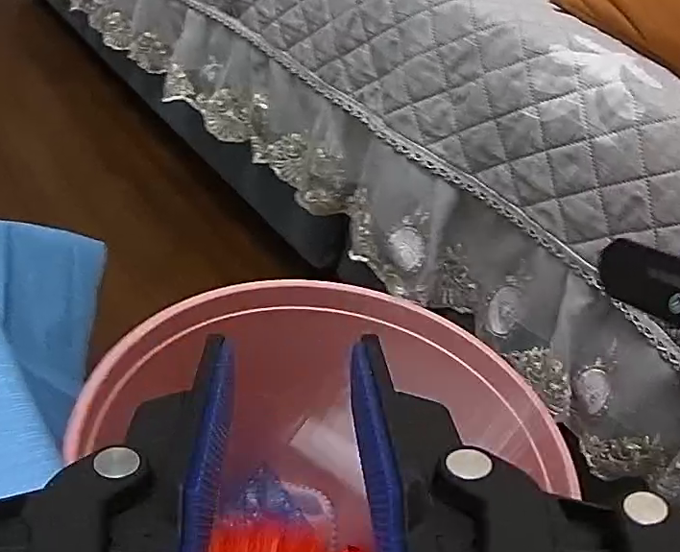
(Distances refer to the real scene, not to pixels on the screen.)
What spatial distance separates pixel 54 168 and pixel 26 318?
0.599 meters

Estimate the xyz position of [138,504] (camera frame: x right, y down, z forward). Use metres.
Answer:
(-0.028, 0.034, 0.078)

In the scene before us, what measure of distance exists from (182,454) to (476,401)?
279 millimetres

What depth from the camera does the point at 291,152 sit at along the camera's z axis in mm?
624

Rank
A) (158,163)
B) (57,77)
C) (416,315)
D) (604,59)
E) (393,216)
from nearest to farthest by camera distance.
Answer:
(416,315) < (604,59) < (393,216) < (158,163) < (57,77)

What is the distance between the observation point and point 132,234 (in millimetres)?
756

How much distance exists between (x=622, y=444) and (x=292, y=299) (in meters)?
0.299

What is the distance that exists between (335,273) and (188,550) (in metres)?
0.686

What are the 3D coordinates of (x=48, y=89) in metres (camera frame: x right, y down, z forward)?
(-0.553, -0.345, 0.986)

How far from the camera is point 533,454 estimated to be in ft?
1.008

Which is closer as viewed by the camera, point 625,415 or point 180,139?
point 625,415

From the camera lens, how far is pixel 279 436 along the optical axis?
0.406 m

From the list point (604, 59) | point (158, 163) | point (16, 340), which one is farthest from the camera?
point (158, 163)

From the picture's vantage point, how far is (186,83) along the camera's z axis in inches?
28.21

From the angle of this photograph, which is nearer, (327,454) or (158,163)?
(327,454)

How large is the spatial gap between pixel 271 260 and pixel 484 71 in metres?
0.424

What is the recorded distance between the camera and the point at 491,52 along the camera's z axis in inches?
16.85

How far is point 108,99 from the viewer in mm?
1005

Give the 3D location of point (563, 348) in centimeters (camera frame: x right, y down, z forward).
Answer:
(17.8, 6.0, 44.7)

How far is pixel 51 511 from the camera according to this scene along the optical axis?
0.070m

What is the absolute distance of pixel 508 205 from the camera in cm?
46.0

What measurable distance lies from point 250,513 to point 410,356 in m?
0.162

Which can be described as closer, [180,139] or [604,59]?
[604,59]
